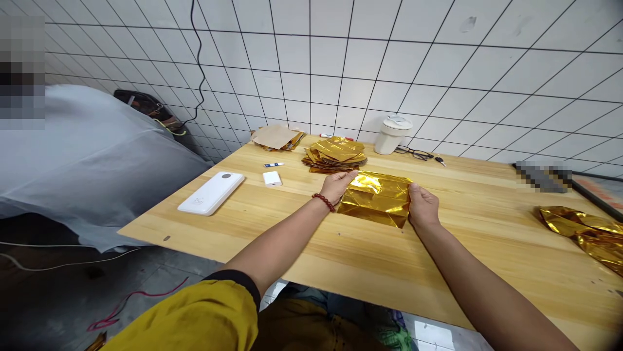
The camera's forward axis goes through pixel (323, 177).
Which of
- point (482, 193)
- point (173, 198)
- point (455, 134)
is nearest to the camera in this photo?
point (173, 198)

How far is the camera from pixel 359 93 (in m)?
0.483

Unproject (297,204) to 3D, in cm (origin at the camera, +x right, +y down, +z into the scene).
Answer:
(-6.4, 8.7, 37.2)

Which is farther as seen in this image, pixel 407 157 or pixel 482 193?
pixel 407 157

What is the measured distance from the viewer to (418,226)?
317 millimetres

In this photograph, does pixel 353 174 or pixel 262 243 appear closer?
pixel 262 243

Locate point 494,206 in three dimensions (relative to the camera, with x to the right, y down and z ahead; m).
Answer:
(0.441, 0.101, 0.398)

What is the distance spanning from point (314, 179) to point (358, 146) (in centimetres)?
24.1

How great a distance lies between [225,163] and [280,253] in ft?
1.292

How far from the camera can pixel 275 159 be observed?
0.501 m

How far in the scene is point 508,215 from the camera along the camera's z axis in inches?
14.79

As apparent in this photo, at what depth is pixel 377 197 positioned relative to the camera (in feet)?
1.150

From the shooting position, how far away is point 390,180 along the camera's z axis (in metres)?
0.358

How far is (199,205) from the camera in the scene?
12.99 inches

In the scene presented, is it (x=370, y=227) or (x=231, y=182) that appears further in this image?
(x=231, y=182)

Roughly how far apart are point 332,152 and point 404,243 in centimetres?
38.6

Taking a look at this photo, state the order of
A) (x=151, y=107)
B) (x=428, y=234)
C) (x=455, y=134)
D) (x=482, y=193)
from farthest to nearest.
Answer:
(x=151, y=107), (x=455, y=134), (x=482, y=193), (x=428, y=234)

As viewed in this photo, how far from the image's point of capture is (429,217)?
305mm

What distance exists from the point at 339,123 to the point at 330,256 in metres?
0.555

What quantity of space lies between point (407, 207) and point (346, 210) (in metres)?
0.138

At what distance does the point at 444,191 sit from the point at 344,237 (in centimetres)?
35.0

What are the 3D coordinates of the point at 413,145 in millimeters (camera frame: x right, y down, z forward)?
(355, -164, 610)

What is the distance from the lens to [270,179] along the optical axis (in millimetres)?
413
